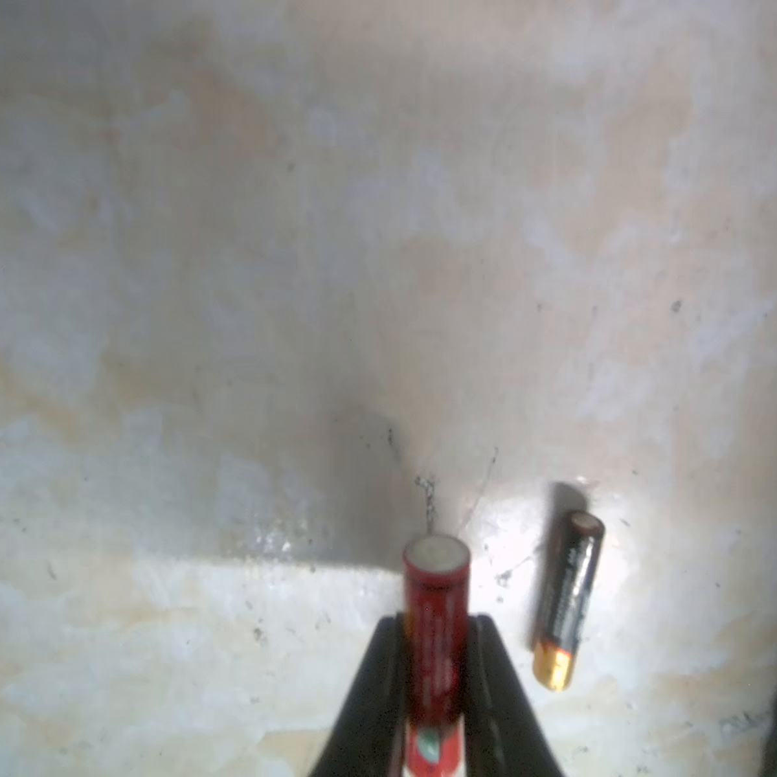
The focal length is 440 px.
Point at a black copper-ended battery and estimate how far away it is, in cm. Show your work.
Location: (580, 538)
Opposite edges: (544, 685), (584, 512)
Span in pixels = √((584 - 544)² + (685 - 512)²) = 178 px
Actual span ≈ 4.4 cm
Depth = focal length · actual span / span in pixels = 440 · 4.4 / 178 = 10.9 cm
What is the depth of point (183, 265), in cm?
9.0
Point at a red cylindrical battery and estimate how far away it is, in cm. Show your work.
Location: (425, 605)
Opposite edges: (406, 630), (466, 630)
Span in pixels = 466 - 406 = 60 px
Actual span ≈ 1.2 cm
Depth = focal length · actual span / span in pixels = 440 · 1.2 / 60 = 8.8 cm
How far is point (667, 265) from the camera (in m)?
0.10
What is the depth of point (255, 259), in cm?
9.1
